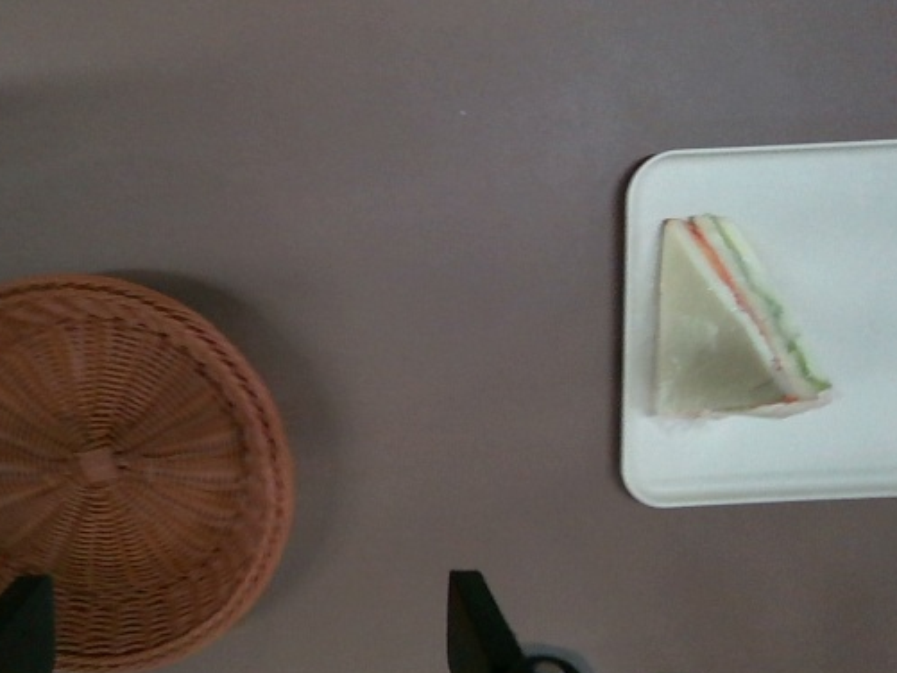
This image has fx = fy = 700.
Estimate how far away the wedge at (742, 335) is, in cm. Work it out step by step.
True span ≈ 12.8 cm
Endpoints: (742, 237), (742, 412)
Apparent span = 412 - 237 = 175 px
Distance from the camera = focal length · true span / apparent span = 700 · 12.8 / 175 = 51.2 cm
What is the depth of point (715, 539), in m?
0.537
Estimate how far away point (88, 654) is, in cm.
50.4
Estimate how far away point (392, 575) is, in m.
0.544
